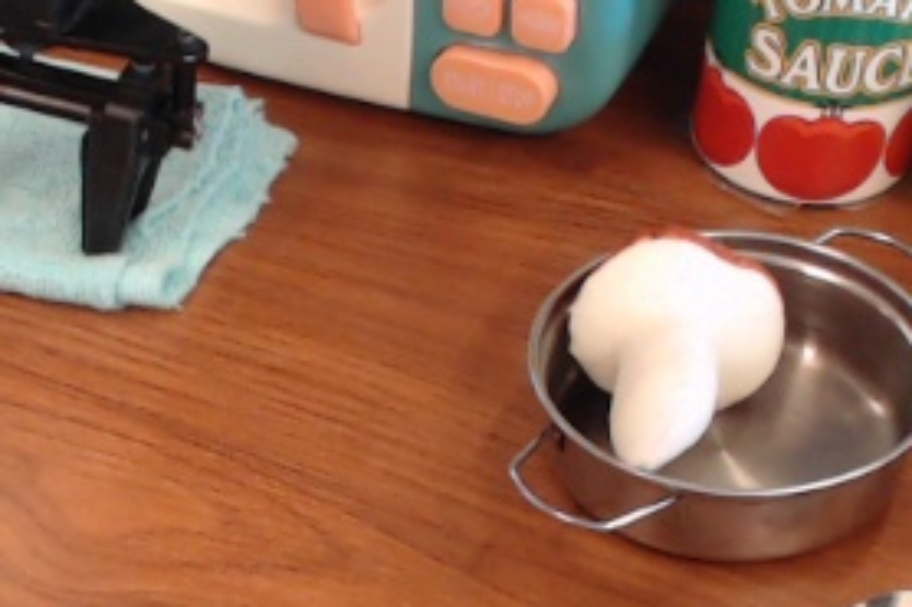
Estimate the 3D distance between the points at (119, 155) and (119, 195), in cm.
1.2
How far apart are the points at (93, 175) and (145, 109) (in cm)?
2.4
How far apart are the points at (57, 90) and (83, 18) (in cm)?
2.1
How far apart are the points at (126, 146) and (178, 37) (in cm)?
3.1
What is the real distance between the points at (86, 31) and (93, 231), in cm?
5.5
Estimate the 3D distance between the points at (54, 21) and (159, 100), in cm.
3.5
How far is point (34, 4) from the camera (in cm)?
51.5
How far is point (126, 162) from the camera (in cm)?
53.1
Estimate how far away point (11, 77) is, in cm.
53.8
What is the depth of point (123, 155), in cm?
53.1
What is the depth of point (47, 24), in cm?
51.8
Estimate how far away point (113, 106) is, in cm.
52.4
